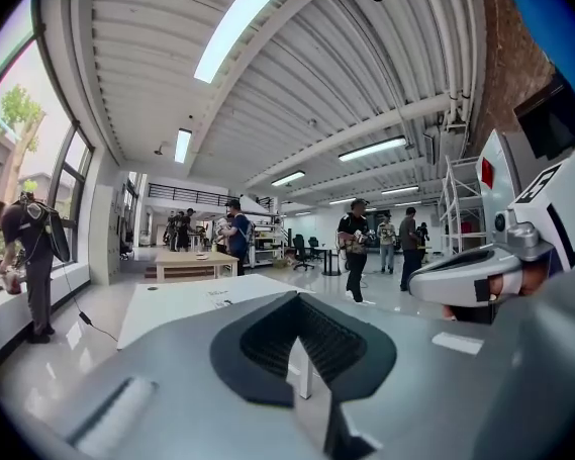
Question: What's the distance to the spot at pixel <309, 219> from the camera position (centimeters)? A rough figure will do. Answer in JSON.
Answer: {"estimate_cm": 635}

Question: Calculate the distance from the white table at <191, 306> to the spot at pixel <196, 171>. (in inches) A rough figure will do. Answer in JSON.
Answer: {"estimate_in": 183}

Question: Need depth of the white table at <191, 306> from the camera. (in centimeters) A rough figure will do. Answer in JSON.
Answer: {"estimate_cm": 54}

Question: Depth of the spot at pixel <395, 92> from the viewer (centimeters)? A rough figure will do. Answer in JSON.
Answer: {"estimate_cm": 128}

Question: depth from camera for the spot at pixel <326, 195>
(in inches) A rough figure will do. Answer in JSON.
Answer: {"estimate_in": 221}

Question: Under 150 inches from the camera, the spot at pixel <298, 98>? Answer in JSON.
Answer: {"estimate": true}

